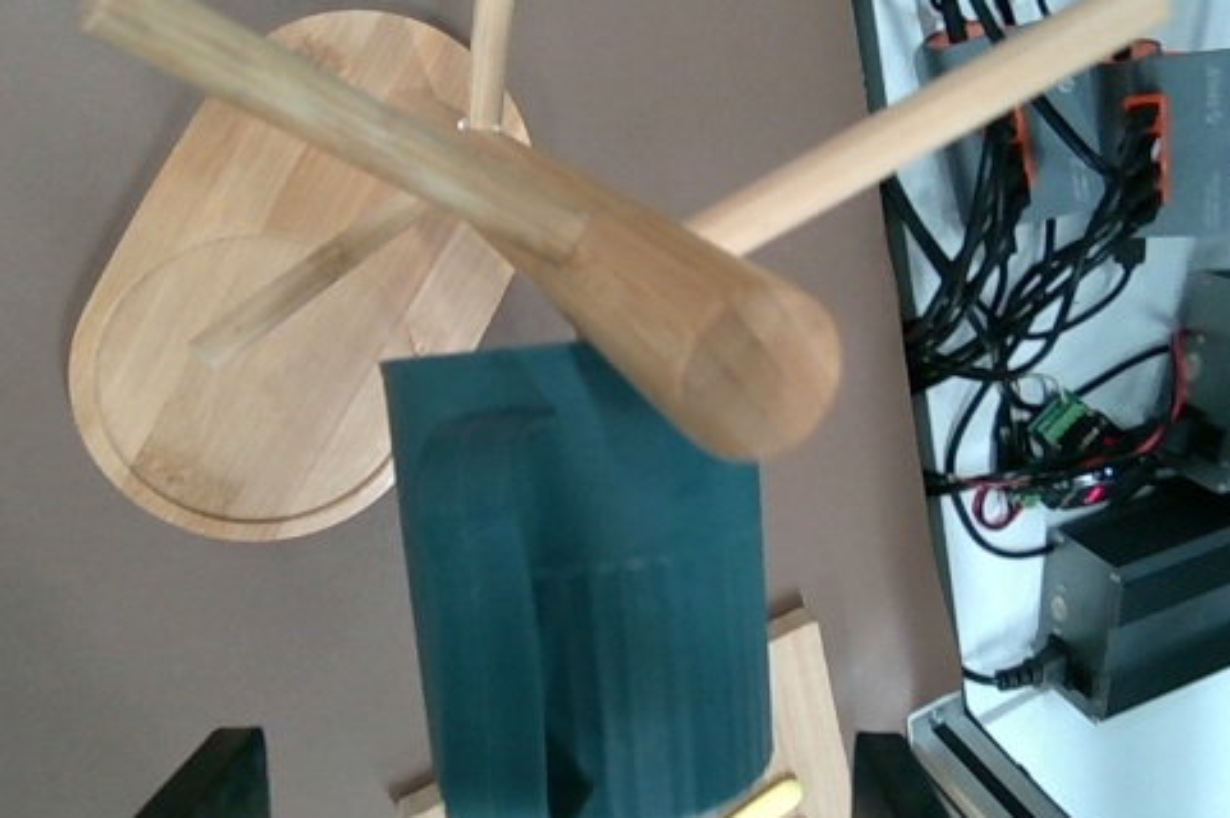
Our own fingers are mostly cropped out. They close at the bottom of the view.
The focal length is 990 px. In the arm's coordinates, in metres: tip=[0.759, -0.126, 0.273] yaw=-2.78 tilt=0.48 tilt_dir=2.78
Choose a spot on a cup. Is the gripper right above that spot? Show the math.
Cup: at (584, 596)
Where the gripper would land: (535, 738)
Error right in the picture: about 0.011 m
Error up in the picture: about 0.027 m
Picture right, in the arm's axes = (cos(yaw), sin(yaw)) = (cos(-2.78), sin(-2.78)) = (-0.935, -0.354)
Picture up, in the arm's axes = (-sin(yaw), cos(yaw)) = (0.354, -0.935)
Move = error right * picture right + error up * picture up = 0.011 * (-0.935, -0.354) + 0.027 * (0.354, -0.935) = (-0.001, -0.029) m
Target = tip + move = (0.759, -0.126) + (-0.001, -0.029) = (0.758, -0.155) m
Length of the move = sqrt((-0.001)^2 + (-0.029)^2) = 0.029 m
Lined up (within 0.02 m)? 0.029 >= 0.02, so no
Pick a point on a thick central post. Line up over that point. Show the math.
Thick central post: at (666, 290)
Where the gripper would land: (535, 738)
Error right in the picture: about 0.018 m
Error up in the picture: about 0.084 m
Picture right, in the arm's axes = (cos(yaw), sin(yaw)) = (cos(-2.78), sin(-2.78)) = (-0.935, -0.354)
Picture up, in the arm's axes = (-sin(yaw), cos(yaw)) = (0.354, -0.935)
Move = error right * picture right + error up * picture up = 0.018 * (-0.935, -0.354) + 0.084 * (0.354, -0.935) = (0.013, -0.085) m
Target = tip + move = (0.759, -0.126) + (0.013, -0.085) = (0.772, -0.211) m
Length of the move = sqrt(0.013^2 + (-0.085)^2) = 0.086 m
Lined up before moving (within 0.02 m)? 0.086 >= 0.02, so no
